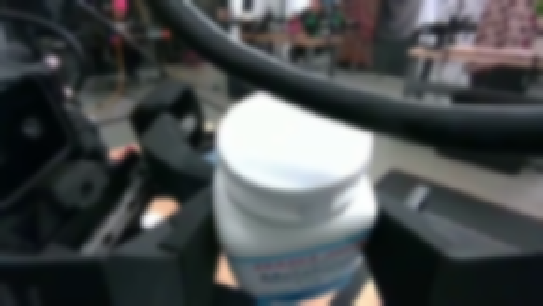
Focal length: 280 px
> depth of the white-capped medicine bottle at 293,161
7.0 centimeters
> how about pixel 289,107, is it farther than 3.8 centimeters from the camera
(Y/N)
Y
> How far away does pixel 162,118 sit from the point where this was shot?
15.3 centimeters
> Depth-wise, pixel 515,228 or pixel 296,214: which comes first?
Pixel 296,214
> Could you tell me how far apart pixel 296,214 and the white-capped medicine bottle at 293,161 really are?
1.4 centimeters
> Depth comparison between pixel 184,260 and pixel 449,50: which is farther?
Pixel 449,50
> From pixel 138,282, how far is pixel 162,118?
12.3 centimeters
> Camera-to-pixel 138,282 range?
4.3 centimeters
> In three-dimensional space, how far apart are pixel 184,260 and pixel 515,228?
211.7 centimeters
